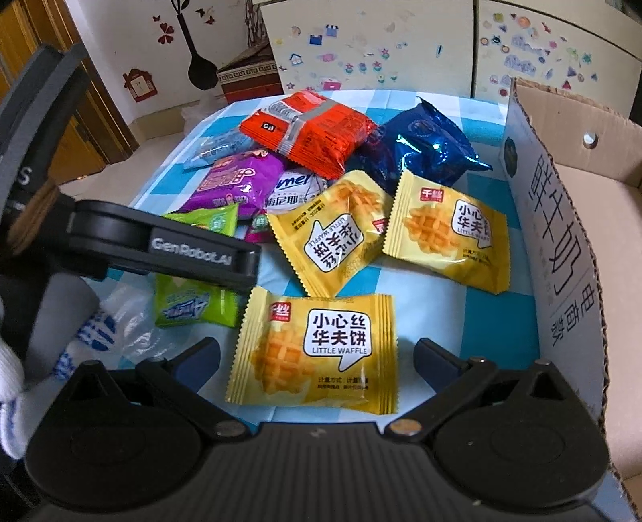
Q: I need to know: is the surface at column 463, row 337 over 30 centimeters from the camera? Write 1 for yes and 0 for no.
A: 0
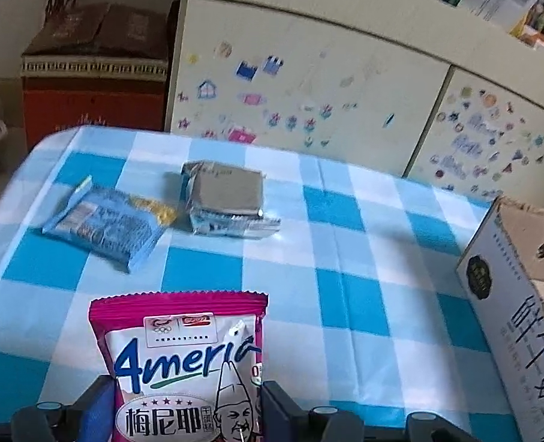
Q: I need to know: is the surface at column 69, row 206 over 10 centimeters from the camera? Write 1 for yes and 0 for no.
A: 1
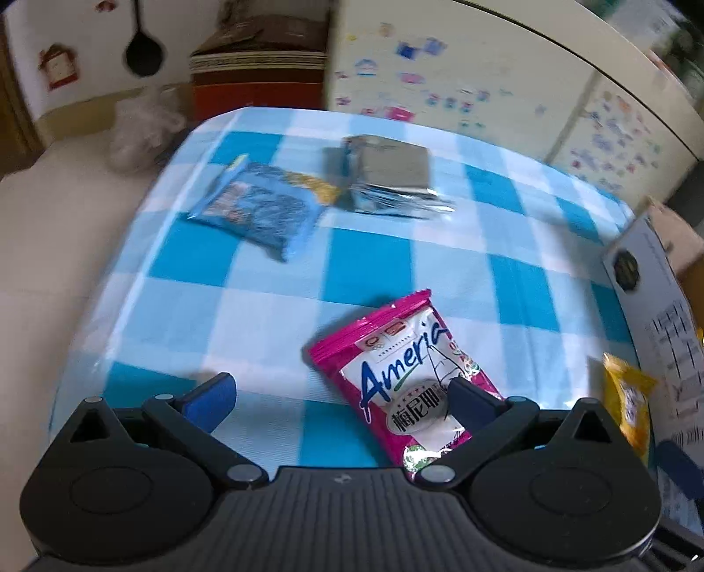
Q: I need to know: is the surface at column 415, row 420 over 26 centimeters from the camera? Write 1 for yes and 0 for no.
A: 0
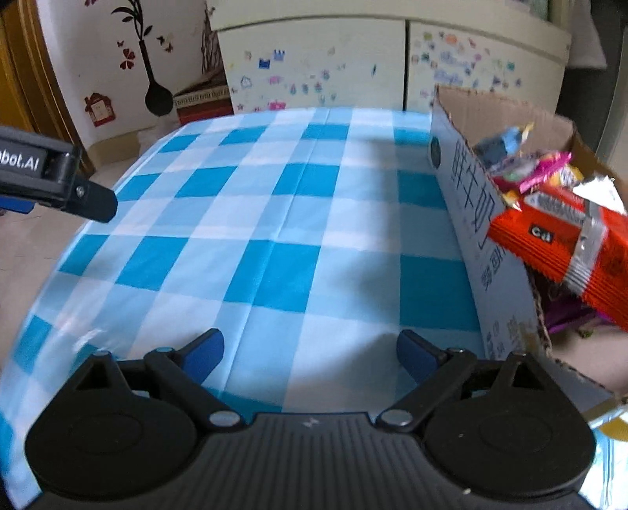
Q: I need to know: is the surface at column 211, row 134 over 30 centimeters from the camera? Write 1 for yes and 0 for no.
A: 1
